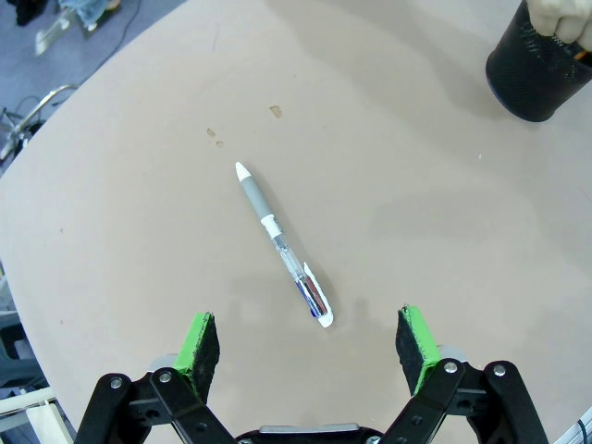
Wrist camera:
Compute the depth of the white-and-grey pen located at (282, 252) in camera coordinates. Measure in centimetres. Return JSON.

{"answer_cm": 24.1}

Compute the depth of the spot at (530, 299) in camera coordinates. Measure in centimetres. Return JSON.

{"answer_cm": 21.6}

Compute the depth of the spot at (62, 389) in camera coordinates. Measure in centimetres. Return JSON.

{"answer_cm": 26.5}

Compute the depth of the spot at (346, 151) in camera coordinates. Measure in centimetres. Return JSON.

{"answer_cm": 25.0}

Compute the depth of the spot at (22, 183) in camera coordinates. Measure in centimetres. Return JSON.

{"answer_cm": 30.0}

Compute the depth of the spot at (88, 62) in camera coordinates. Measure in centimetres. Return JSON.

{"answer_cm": 135.6}

